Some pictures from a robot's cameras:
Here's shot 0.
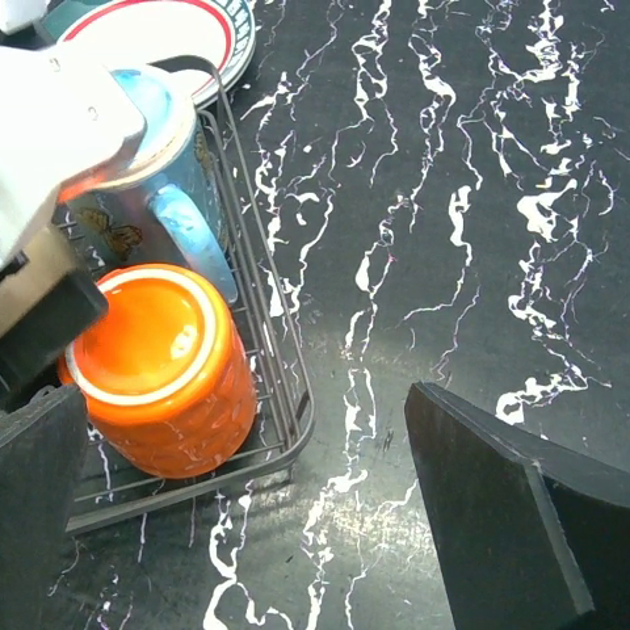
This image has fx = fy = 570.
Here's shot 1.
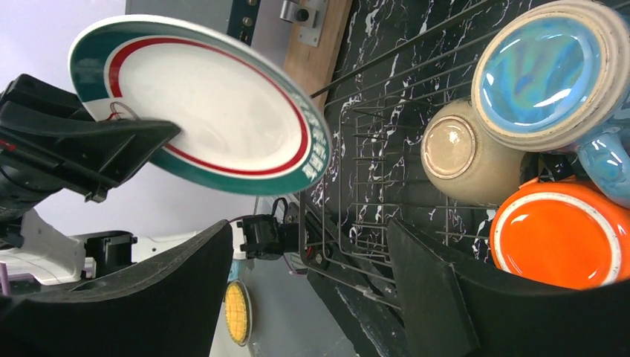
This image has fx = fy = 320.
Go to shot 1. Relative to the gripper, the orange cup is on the right.
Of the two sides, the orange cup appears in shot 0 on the left.
